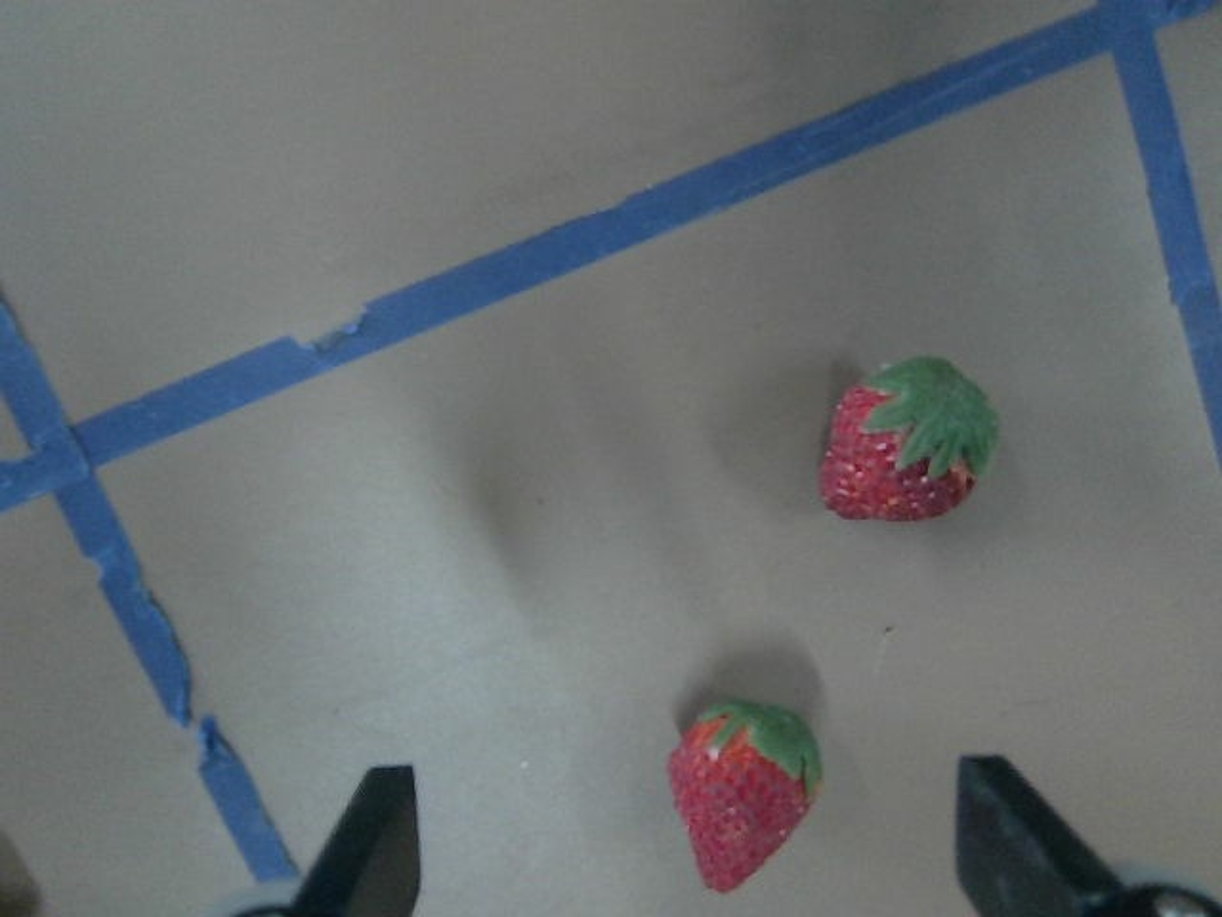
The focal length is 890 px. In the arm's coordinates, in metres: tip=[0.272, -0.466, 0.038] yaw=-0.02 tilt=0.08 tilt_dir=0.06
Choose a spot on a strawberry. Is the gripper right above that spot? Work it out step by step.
Strawberry: at (745, 768)
Spot straight below the gripper: (651, 692)
Gap right in the image: about 0.017 m
Gap up in the image: about -0.009 m
Image right, in the arm's axes = (cos(yaw), sin(yaw)) = (cos(-0.02), sin(-0.02)) = (1.000, -0.020)
Image up, in the arm's axes = (-sin(yaw), cos(yaw)) = (0.020, 1.000)
Move = gap right * image right + gap up * image up = 0.017 * (1.000, -0.020) + (-0.009) * (0.020, 1.000) = (0.017, -0.009) m
Goal = tip + move = (0.272, -0.466) + (0.017, -0.009) = (0.289, -0.475) m
Length of the move = sqrt(0.017^2 + (-0.009)^2) = 0.019 m
Lined up (within 0.02 m)? 0.019 < 0.02, so yes
